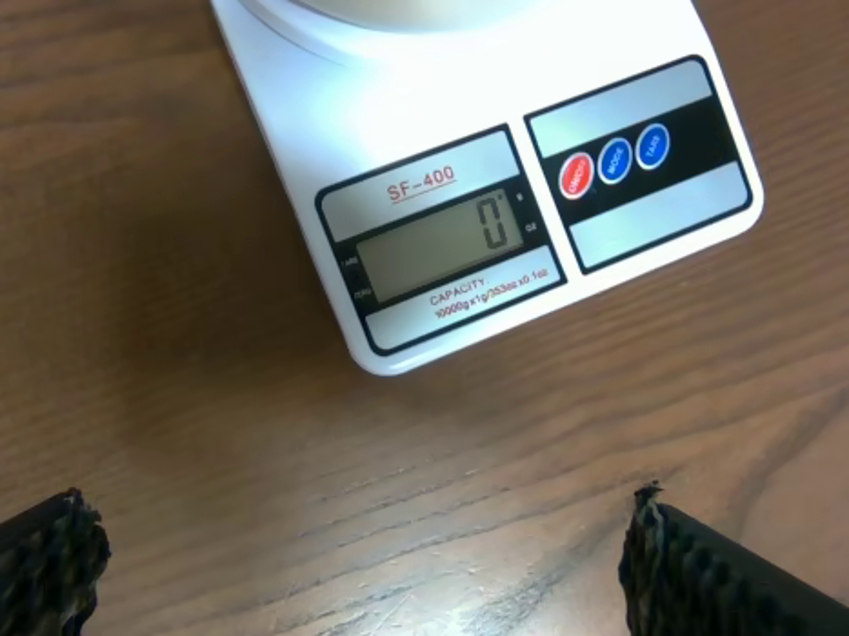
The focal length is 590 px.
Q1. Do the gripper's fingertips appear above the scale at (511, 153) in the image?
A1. Nope.

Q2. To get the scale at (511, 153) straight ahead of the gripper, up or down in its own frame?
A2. It's up.

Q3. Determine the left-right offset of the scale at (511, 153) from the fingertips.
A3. It comes to 1.8 inches to the right.

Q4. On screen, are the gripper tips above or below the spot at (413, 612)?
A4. In the frame, the gripper tips are above the spot at (413, 612).

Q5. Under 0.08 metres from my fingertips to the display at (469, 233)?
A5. Nope

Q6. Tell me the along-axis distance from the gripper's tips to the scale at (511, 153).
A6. About 4.9 inches, forward only.

